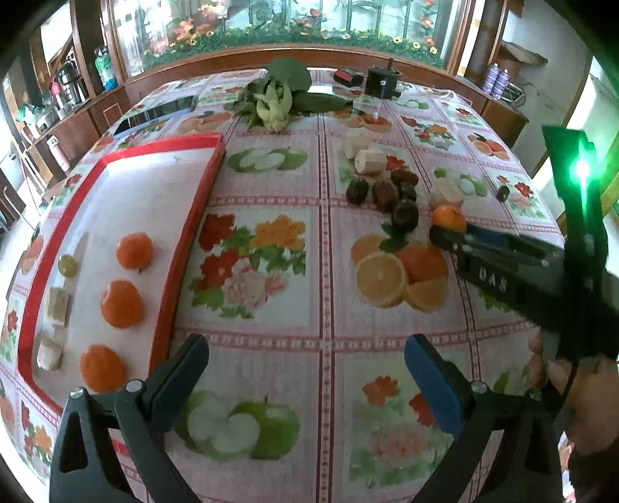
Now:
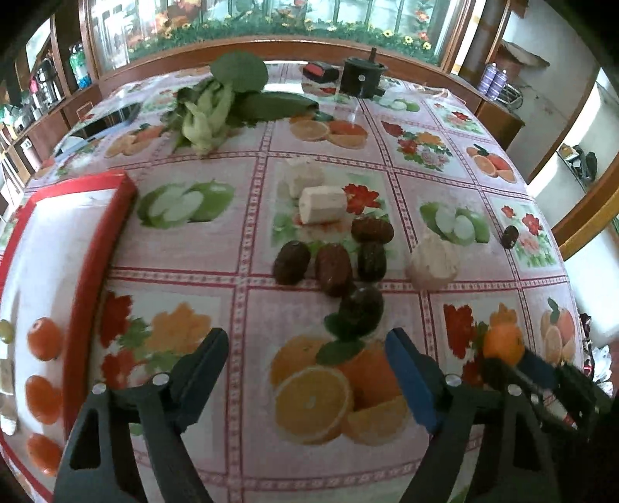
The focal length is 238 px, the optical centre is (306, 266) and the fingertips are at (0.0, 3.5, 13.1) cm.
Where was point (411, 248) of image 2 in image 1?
[430, 191]
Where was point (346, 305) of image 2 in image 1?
[396, 211]
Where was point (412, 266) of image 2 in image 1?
[432, 197]
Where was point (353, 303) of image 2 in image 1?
[401, 209]
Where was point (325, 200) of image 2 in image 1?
[374, 157]
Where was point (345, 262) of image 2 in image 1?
[392, 191]
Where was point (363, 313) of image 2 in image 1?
[408, 215]
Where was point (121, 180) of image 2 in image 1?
[218, 140]
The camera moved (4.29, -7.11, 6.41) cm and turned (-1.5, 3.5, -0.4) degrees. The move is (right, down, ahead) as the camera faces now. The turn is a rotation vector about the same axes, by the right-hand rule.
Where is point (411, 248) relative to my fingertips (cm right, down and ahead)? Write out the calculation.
In image 1: (430, 191)
Lens distortion: too large to triangulate
Estimated depth ≈ 16.6 cm
Right of the camera ≈ 7.9 cm
Down from the camera ≈ -1.3 cm
Offset = (right, down, depth) - fingertips = (7.9, -1.3, 16.6) - (0.0, 3.5, 13.1) = (7.9, -4.8, 3.5) cm
Is that point where the fingertips would close? no
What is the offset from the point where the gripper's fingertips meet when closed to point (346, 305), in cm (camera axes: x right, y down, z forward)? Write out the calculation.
In image 1: (396, 211)
Lens distortion: small
With the camera's turn undone = (396, 211) rotated by (1.5, -3.5, 0.4) degrees = (381, 206)
Shift in y = 206 - 305 = -99 px
Pixels from centre = 206 - 266 = -60 px
Depth = (focal length · move down - pixels from centre · move ahead) / shift = (238 · (-7.11) - (-60) · 6.41) / (-99) = (-1692.18 - (-384.6)) / (-99) = -1307.58 / (-99) = 13.2 cm
Right of the camera = (x - centre x) · depth / focal length = (346 - 306) · 13.2 / 238 = 2.2 cm
Down from the camera = (y - centre y) · depth / focal length = (305 - 266) · 13.2 / 238 = 2.2 cm
Offset = (right, down, depth) - fingertips = (2.2, 2.2, 13.2) - (0.0, 3.5, 13.1) = (2.2, -1.3, 0.1) cm
Is that point where the fingertips would close? maybe
